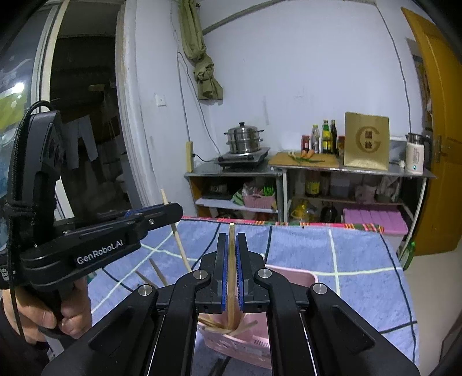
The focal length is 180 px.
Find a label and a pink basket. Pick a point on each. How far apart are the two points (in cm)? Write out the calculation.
Label: at (98, 253), depth ≈ 7.1 cm
Pink basket: at (257, 201), depth ≈ 119.8 cm
Offset across the image ≈ 25.6 cm
Depth offset = 119.8 - 7.1 = 112.7 cm
Straight-line distance = √(offset across the image² + depth offset²) = √(25.6² + 112.7²) = 115.6 cm
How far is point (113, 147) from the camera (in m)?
2.605
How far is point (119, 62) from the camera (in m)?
0.822
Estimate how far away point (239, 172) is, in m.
1.136
